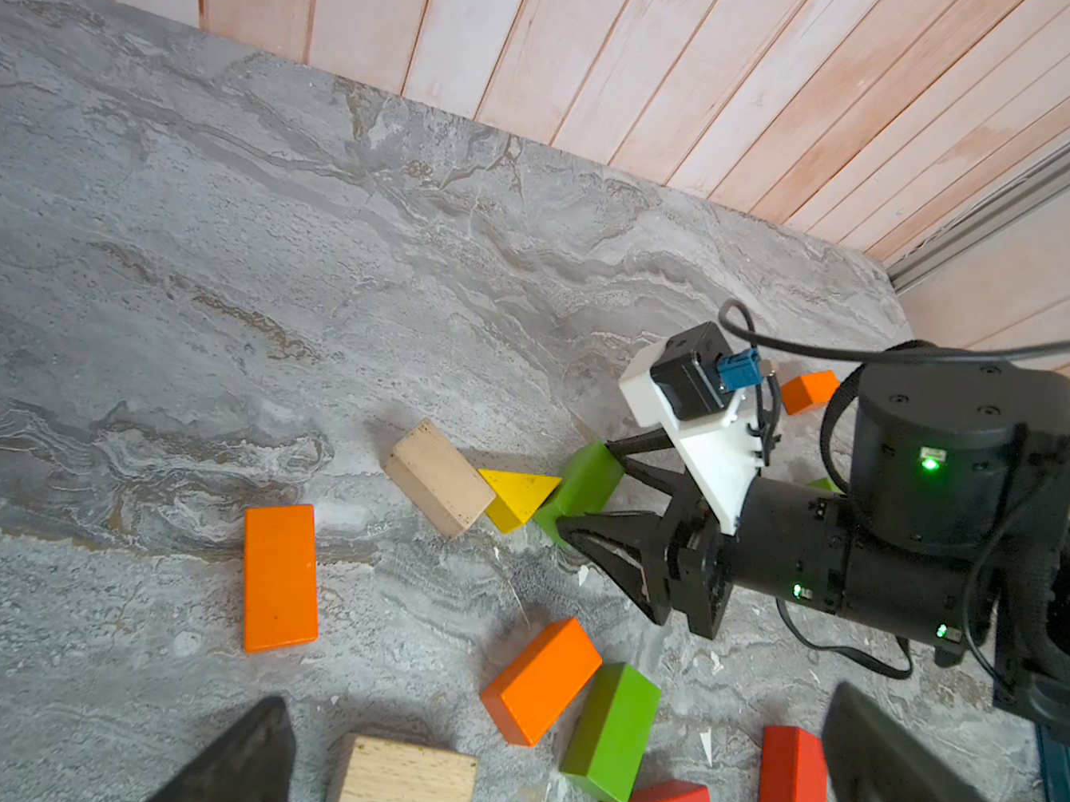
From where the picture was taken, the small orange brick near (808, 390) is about 0.502 meters away.
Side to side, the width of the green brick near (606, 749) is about 0.038 meters.
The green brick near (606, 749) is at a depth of 0.284 meters.
